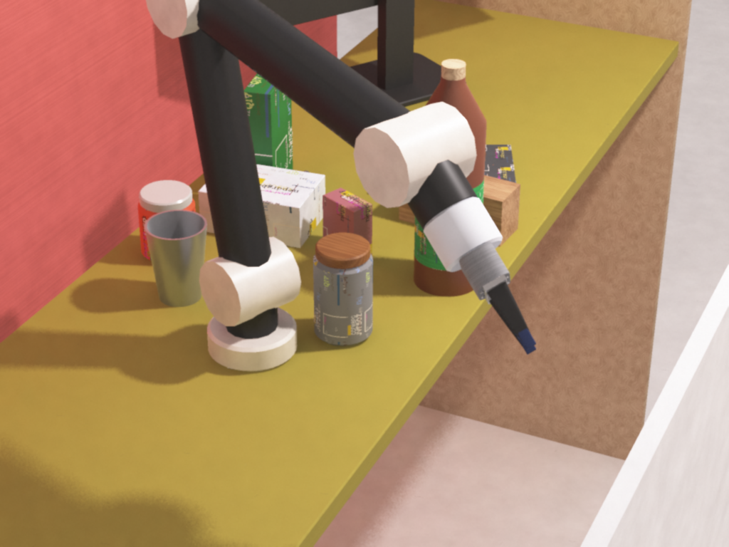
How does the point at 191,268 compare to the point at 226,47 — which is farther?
the point at 191,268

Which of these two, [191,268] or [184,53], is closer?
[184,53]

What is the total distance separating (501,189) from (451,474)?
47.28 inches

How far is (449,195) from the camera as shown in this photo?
5.174 ft

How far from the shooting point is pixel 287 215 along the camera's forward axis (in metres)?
2.19

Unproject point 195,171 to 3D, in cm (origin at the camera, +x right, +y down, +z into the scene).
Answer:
(-29.0, -17.5, 274.7)

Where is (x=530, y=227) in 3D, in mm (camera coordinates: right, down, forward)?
(234, -65, 2264)

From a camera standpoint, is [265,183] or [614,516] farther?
[265,183]

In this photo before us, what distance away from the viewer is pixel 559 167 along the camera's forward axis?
2.43 metres

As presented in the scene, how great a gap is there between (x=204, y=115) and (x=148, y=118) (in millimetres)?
742

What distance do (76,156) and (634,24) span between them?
1063 mm

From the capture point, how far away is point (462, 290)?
6.903ft

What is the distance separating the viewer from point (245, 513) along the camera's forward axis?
67.79 inches

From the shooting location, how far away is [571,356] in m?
3.27

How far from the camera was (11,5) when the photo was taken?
216.4 cm

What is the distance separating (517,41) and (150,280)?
0.99 meters

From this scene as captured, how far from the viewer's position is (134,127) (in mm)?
2530
